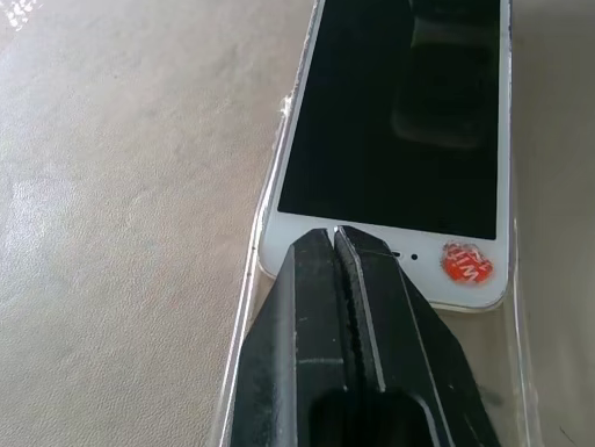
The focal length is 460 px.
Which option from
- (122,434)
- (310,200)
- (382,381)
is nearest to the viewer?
(382,381)

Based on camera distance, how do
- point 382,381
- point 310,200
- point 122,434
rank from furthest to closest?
1. point 310,200
2. point 122,434
3. point 382,381

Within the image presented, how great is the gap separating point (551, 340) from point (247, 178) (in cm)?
7.5

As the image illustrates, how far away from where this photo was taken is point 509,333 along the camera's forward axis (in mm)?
90

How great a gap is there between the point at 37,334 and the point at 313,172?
75mm

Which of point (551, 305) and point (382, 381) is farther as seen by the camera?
point (551, 305)

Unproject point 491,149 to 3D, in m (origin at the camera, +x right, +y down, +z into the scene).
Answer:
(0.049, -0.019, 0.115)

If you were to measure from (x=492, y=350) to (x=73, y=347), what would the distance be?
0.284 ft

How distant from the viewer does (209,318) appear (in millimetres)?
98

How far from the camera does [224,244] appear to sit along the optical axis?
0.351ft

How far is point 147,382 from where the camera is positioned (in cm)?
9.2

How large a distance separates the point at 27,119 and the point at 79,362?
8.3 centimetres

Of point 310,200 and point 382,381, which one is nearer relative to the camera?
point 382,381

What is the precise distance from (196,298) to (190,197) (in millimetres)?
28

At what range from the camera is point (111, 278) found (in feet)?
0.35

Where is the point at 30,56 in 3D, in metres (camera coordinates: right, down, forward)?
(-0.092, -0.058, 0.154)

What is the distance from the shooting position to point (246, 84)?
0.428 feet

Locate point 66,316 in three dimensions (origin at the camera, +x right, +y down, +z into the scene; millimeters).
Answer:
(-52, 21, 102)

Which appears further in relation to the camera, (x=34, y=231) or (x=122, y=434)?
(x=34, y=231)

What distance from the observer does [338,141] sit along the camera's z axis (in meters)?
0.12

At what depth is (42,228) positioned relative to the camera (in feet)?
0.38

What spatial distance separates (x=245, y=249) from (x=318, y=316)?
0.05 meters

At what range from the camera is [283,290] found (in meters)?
0.07
